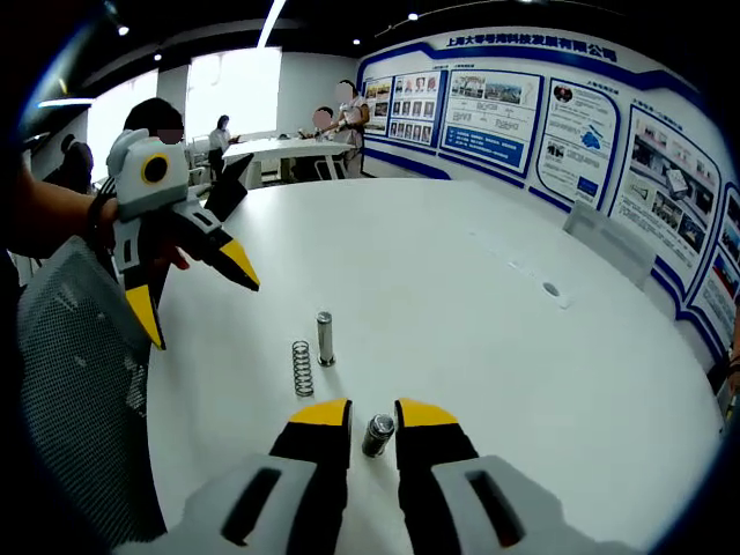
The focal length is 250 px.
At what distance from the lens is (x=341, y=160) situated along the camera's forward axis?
2248 mm

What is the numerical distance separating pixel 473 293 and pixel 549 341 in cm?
13.3

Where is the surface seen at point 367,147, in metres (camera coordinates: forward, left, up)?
(3.990, 0.146, 2.531)

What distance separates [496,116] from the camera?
1768mm

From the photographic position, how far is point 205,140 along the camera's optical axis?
281.9 cm

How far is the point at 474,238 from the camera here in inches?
19.21

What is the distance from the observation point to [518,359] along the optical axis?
0.775ft

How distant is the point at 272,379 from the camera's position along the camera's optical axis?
0.627 ft

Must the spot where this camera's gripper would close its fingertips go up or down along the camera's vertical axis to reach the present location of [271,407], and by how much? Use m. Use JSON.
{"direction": "down", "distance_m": 0.039}

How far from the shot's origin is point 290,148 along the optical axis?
1.775 m

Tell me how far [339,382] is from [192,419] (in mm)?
141

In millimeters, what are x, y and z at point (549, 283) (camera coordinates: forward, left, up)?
(384, -337, 2)

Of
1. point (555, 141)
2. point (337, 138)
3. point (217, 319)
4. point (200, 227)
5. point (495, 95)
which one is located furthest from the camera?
point (337, 138)

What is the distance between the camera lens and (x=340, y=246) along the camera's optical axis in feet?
1.285

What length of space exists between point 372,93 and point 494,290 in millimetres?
4519

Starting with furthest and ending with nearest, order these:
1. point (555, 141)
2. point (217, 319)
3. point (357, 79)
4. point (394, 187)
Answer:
point (357, 79) > point (555, 141) > point (394, 187) > point (217, 319)

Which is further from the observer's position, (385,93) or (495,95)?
(385,93)

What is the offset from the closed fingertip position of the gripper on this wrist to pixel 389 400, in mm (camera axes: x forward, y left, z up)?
(65, -8, -37)

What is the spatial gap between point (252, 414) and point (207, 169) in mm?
4451

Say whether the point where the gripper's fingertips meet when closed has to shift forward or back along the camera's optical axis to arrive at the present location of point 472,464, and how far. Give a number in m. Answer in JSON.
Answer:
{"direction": "back", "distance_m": 0.077}

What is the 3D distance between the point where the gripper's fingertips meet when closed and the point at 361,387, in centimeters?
7.9

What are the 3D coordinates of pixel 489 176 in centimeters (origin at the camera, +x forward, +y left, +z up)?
(214.5, -118.4, 112.1)

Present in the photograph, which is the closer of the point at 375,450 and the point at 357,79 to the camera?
the point at 375,450

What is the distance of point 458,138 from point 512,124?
2.439 feet

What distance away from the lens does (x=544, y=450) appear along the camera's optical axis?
144 millimetres

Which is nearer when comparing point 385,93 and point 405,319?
point 405,319

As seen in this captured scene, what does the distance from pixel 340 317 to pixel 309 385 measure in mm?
91
